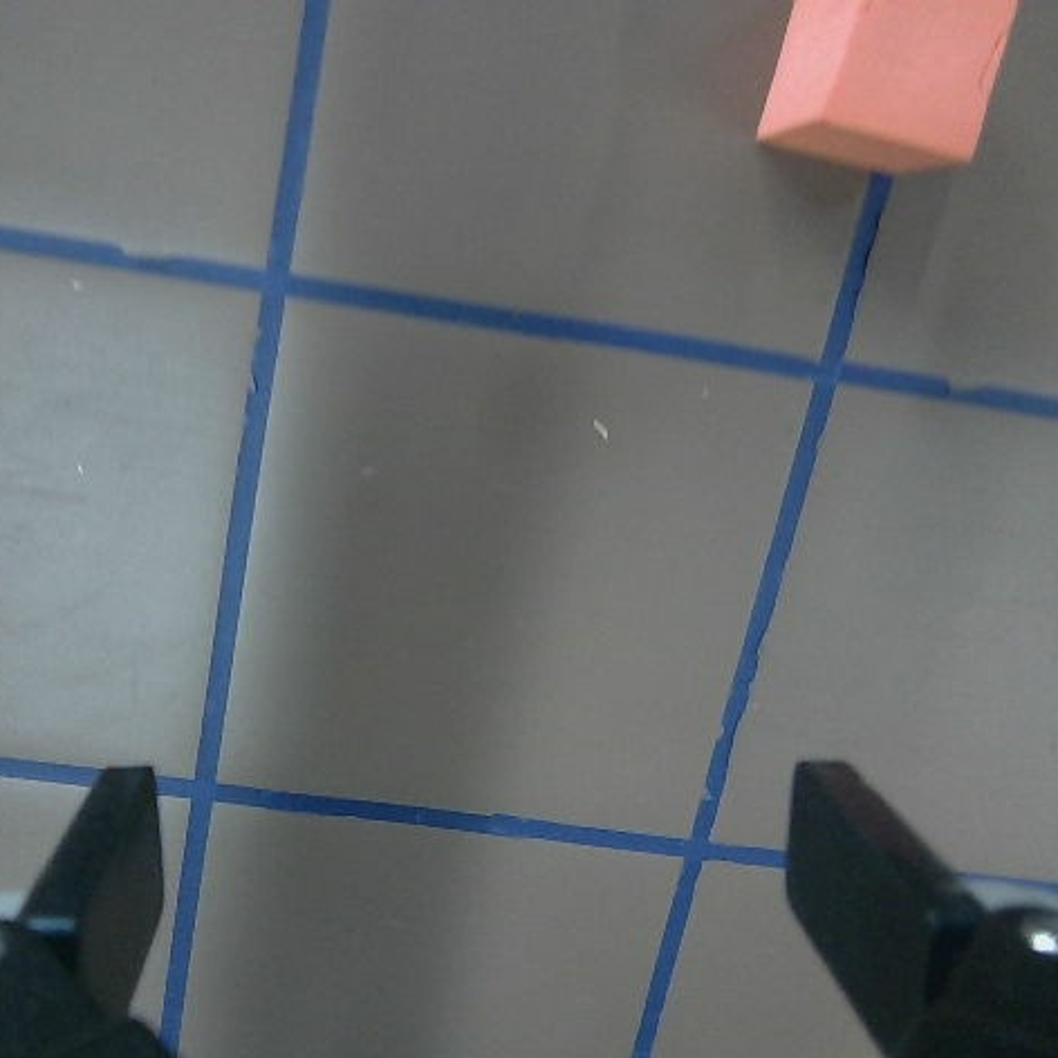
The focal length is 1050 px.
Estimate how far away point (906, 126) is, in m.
0.372
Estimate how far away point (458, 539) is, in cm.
46.6
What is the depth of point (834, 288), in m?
0.444
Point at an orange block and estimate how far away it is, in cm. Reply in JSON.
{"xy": [884, 84], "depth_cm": 36.9}
